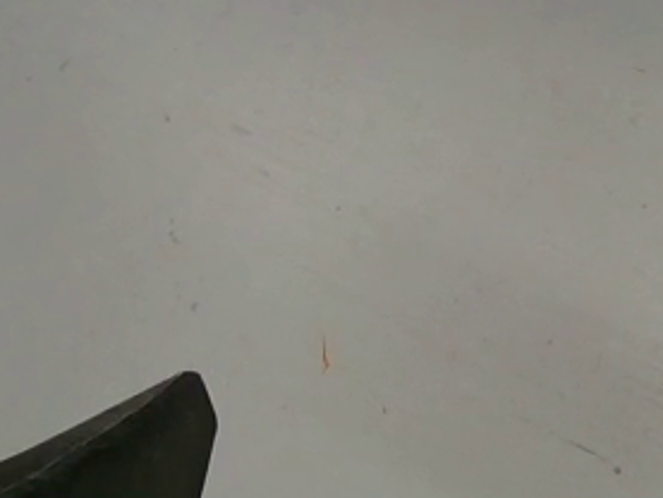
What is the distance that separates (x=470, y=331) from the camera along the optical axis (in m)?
0.353

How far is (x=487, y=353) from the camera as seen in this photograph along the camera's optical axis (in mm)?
348

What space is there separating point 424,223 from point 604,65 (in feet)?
0.313

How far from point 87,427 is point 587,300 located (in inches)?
9.80

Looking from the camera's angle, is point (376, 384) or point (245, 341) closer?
point (376, 384)

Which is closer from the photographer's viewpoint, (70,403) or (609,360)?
(609,360)

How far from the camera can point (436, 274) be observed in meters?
0.366

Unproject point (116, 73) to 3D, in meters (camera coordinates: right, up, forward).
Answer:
(-0.096, 0.080, 0.457)

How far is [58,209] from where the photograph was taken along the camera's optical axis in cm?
44.6

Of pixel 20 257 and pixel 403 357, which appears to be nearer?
pixel 403 357

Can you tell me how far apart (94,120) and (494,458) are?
0.243 m

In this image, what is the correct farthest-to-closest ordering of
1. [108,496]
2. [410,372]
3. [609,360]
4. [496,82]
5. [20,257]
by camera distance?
[20,257]
[496,82]
[410,372]
[609,360]
[108,496]

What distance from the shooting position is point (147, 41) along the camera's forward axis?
0.456 m

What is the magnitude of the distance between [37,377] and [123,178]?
0.093 m

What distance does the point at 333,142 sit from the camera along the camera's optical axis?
15.81 inches

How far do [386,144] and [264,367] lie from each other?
10.3 centimetres

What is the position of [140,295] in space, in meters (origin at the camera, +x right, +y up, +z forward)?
(-0.079, -0.020, 0.415)

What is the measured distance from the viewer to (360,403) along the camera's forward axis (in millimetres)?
362

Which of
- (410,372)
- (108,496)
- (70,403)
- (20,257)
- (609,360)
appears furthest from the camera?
(20,257)

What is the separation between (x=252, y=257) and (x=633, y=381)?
0.540 feet

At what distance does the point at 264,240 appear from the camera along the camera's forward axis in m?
0.400

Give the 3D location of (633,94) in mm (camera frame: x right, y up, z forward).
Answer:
(118, 61, 356)

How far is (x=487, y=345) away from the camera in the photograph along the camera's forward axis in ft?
1.145
